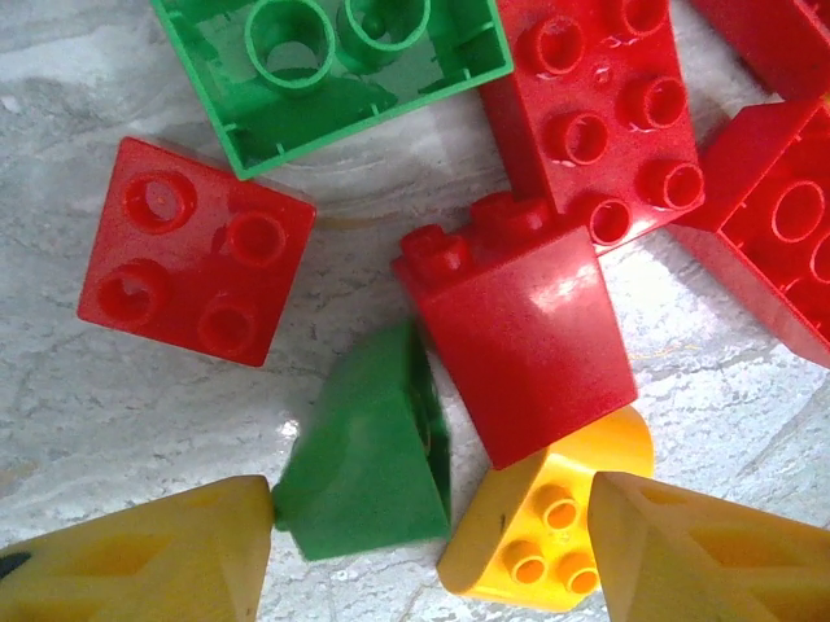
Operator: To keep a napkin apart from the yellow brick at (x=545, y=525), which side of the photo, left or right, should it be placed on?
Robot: left
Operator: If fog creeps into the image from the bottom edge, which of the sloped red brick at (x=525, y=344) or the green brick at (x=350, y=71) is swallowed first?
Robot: the sloped red brick
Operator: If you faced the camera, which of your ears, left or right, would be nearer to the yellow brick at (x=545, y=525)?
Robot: left
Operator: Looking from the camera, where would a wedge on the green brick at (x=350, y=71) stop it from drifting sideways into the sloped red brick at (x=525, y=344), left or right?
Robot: right
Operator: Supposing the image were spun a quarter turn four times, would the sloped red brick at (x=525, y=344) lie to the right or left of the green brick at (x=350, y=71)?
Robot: right
